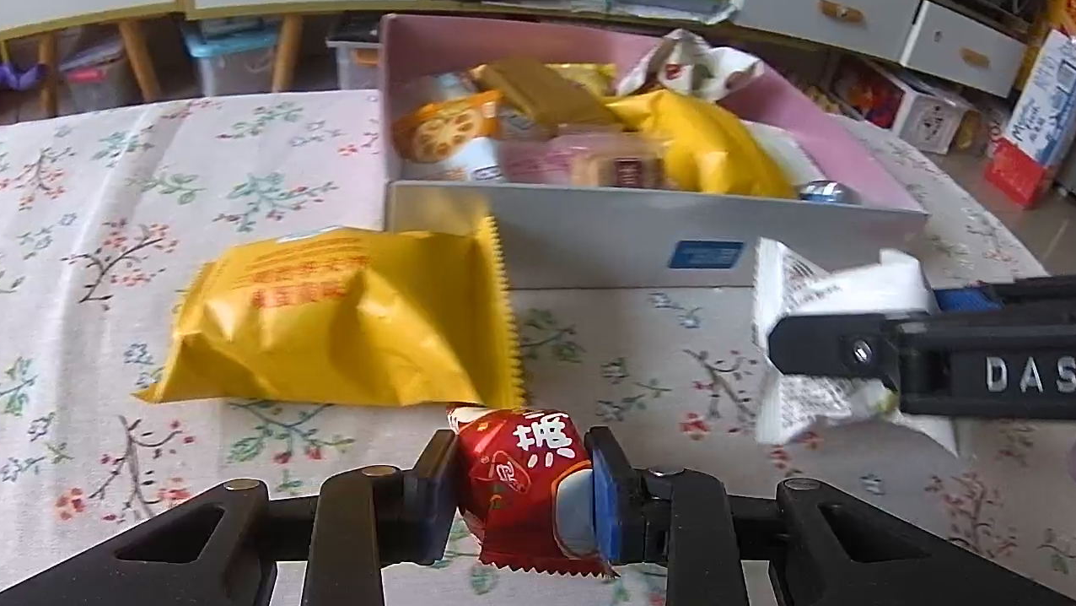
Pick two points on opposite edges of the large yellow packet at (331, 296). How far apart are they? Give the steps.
Actual size ≈ 5.0 cm
Edge pixels: (330, 404), (332, 230)
Size in pixels = sqrt((332 - 330)^2 + (404 - 230)^2) = 174 px
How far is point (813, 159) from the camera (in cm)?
33.9
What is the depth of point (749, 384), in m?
0.216
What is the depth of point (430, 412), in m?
0.192
